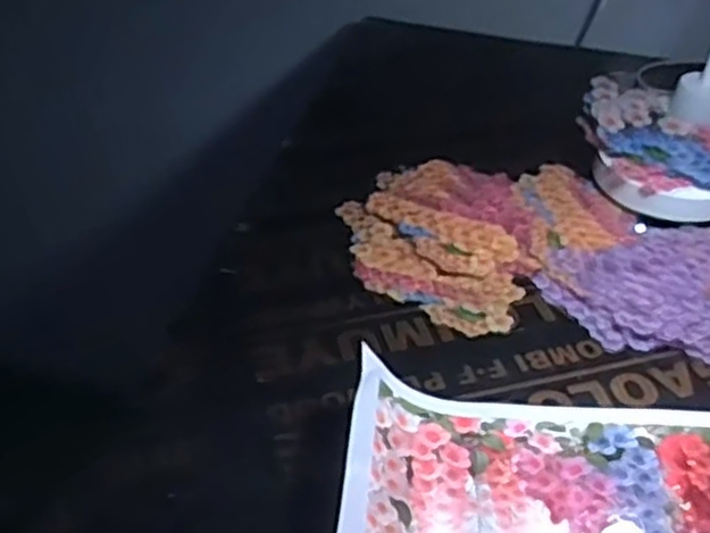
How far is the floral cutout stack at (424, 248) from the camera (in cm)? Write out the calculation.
Opposite edges: (336, 213), (530, 213)
True span ≈ 13.7 cm
Span in the image = 530 - 336 = 194 px
Focal length ≈ 810 px
Distance = focal length * true span / span in the image = 810 * 13.7 / 194 = 57.2 cm
